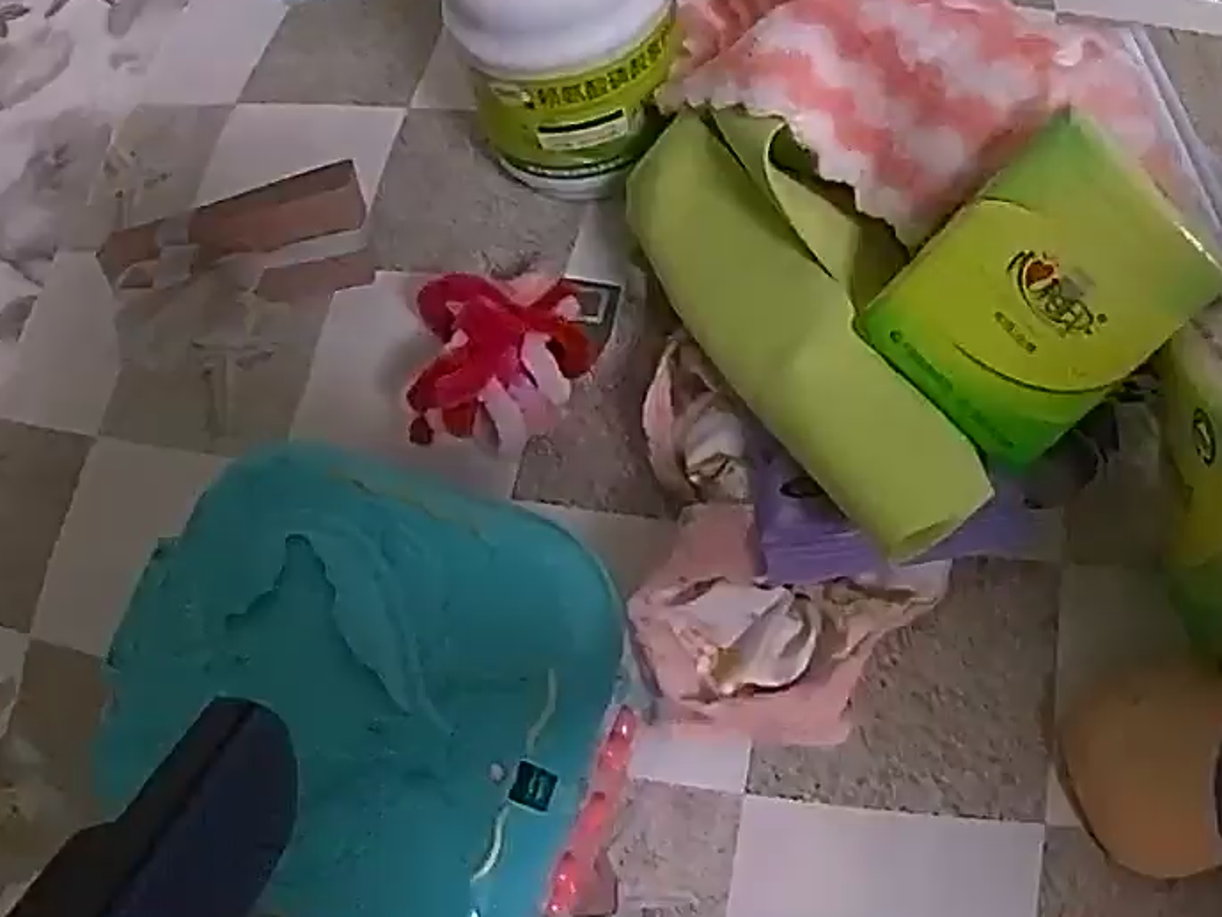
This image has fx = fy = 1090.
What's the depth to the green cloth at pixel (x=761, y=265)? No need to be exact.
235 mm
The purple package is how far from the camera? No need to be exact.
223 mm
